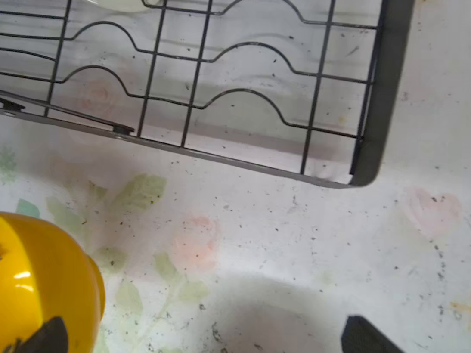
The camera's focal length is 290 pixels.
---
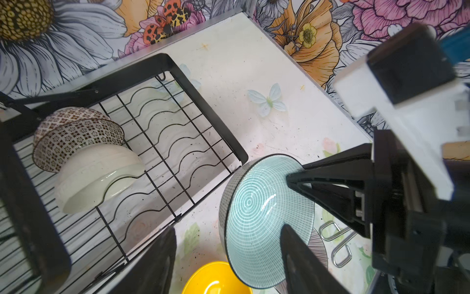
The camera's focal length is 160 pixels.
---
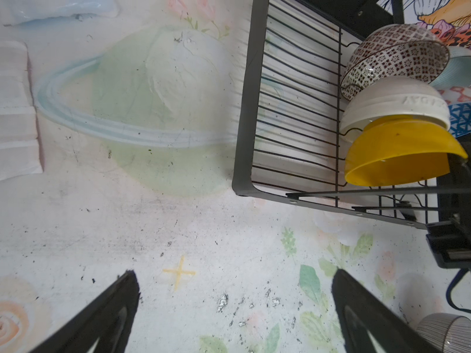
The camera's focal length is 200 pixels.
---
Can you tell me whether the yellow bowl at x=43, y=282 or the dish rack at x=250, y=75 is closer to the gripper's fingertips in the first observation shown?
yellow bowl

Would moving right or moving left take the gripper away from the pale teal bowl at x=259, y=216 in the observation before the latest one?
left

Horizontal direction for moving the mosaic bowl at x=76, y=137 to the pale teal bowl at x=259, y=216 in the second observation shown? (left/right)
right

